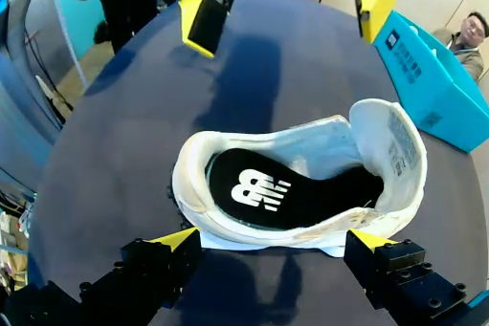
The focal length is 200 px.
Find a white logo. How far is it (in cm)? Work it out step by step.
Location: (255, 188)
Endpoints: (254, 206), (265, 175)
Span in the image = sqrt((265 - 254)**2 + (206 - 175)**2) = 33 px
Real span ~ 2.7 cm
Depth = focal length * real span / span in the image = 200 * 2.7 / 33 = 16.4 cm
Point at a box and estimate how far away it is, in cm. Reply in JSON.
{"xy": [418, 74], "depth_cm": 32.2}
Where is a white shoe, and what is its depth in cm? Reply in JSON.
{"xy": [291, 186], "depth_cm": 17.4}
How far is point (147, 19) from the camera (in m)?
0.80
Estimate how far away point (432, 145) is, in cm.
34.5
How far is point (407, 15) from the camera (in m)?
1.37
